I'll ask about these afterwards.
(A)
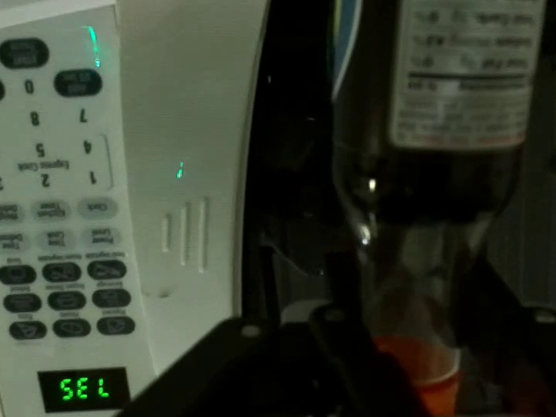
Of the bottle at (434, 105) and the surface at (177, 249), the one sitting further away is the surface at (177, 249).
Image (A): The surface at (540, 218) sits 23 cm from the camera.
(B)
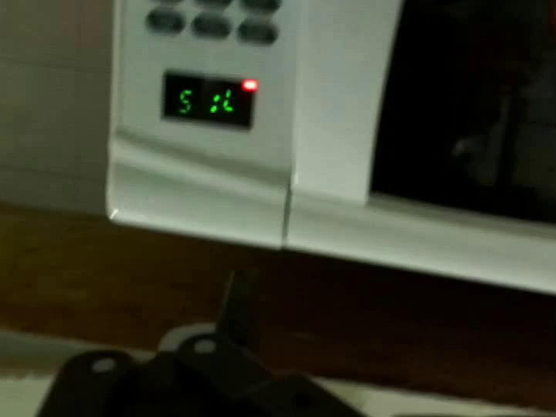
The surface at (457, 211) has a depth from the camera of 22 cm.
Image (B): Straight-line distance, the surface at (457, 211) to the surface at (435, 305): 20 cm.
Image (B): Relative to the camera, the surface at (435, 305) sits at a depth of 40 cm.
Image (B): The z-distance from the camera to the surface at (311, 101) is 21 cm.
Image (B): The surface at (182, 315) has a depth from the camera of 34 cm.
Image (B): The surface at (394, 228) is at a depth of 22 cm.
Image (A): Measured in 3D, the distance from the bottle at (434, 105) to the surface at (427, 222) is 3 cm.
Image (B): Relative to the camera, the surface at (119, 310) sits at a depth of 34 cm.
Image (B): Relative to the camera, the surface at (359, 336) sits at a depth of 34 cm.
